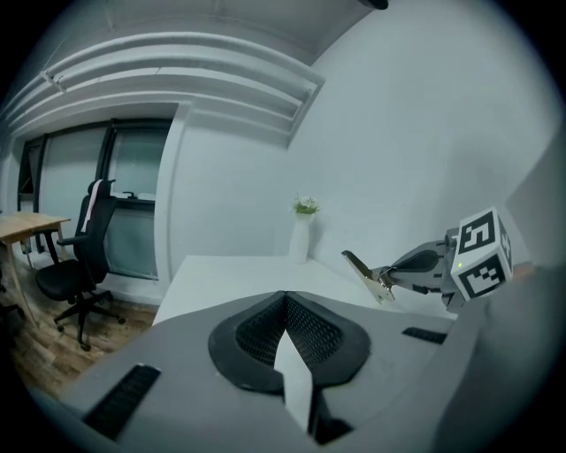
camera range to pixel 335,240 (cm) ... 59.1
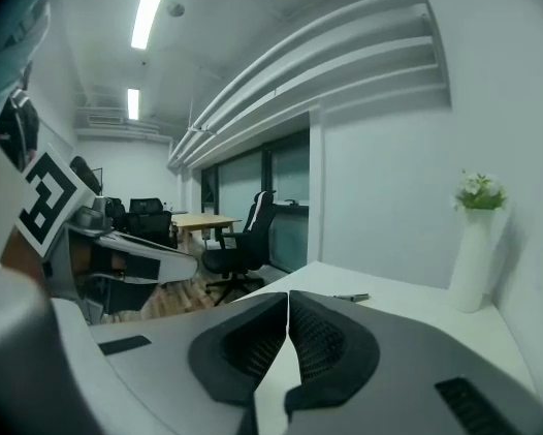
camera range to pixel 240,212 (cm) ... 266.6
